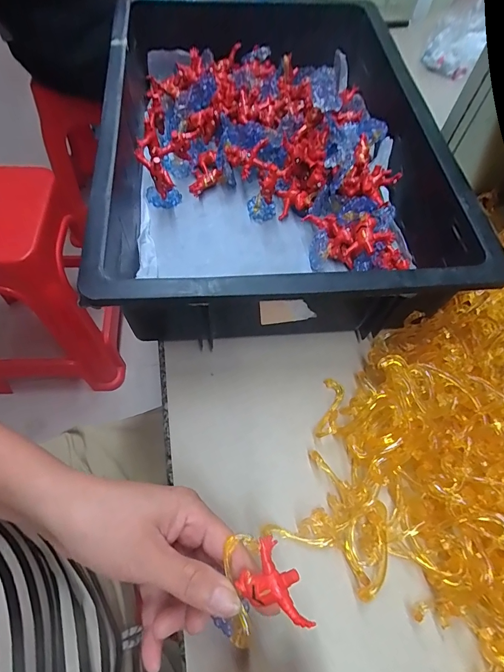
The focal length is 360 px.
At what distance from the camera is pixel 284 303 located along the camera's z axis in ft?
0.97

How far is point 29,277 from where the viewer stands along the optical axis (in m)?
0.76

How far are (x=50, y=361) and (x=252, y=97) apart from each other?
838 millimetres

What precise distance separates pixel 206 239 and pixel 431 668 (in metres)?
0.40

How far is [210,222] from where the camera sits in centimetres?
40.0

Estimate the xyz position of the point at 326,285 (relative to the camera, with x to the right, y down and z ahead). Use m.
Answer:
(0.052, -0.034, 0.258)

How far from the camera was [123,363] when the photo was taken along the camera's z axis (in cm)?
109.1

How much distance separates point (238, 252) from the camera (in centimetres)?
38.2

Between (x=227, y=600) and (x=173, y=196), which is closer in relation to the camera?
(x=227, y=600)

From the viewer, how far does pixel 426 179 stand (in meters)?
0.38

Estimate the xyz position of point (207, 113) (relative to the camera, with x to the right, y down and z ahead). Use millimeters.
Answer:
(-50, -244, 431)

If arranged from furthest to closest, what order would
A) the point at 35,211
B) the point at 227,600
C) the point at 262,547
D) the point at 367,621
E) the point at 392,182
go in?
1. the point at 35,211
2. the point at 392,182
3. the point at 367,621
4. the point at 262,547
5. the point at 227,600

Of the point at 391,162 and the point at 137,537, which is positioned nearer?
the point at 137,537

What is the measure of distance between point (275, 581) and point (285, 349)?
0.20 m

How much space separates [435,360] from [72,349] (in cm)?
88.7

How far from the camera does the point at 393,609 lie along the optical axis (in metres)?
0.23

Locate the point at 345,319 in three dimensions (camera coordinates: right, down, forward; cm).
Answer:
(8.3, -1.3, 32.6)

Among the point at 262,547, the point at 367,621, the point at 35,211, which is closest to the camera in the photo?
the point at 262,547

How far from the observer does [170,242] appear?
0.38 metres

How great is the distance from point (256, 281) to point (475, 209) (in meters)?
0.20

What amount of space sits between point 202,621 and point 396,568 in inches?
5.73

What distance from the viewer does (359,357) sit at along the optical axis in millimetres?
338

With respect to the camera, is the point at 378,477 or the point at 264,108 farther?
the point at 264,108
